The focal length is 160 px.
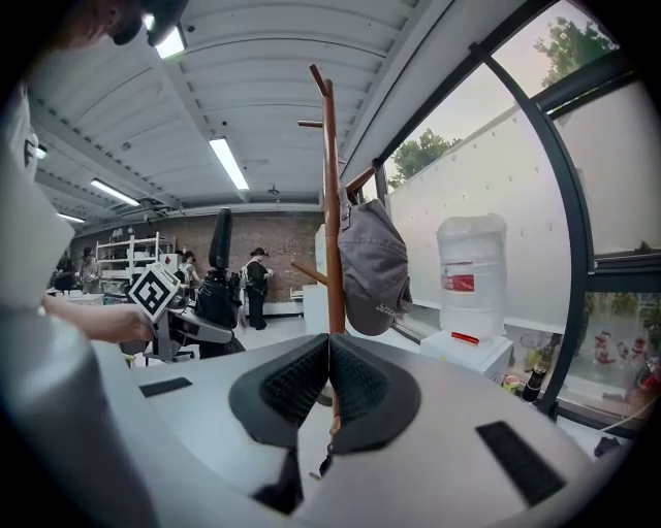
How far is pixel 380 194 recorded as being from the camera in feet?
5.987

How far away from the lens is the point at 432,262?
1215mm

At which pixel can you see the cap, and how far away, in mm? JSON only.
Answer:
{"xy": [373, 267], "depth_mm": 217}

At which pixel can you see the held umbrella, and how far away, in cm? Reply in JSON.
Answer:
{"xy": [214, 289], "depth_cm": 24.0}

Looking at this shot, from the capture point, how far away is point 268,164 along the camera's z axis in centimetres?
226.0

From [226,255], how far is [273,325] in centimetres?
309.8

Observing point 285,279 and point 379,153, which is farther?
point 285,279

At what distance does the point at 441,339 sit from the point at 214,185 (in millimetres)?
3902

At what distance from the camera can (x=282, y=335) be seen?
95.41 inches

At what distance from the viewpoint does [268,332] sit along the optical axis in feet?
8.284

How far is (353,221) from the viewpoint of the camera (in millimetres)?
252

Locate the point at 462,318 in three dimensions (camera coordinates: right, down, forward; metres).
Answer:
(0.463, 0.204, 0.442)

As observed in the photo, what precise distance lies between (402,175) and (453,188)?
0.750 meters

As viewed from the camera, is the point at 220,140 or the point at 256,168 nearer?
the point at 220,140

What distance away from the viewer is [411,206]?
1.433 meters

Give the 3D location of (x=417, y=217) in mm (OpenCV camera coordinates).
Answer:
(821, -420, 1356)

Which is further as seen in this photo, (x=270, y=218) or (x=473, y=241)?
(x=270, y=218)

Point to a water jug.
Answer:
[469, 273]

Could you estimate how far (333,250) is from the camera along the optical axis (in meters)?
0.287

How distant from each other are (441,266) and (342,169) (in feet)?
7.449
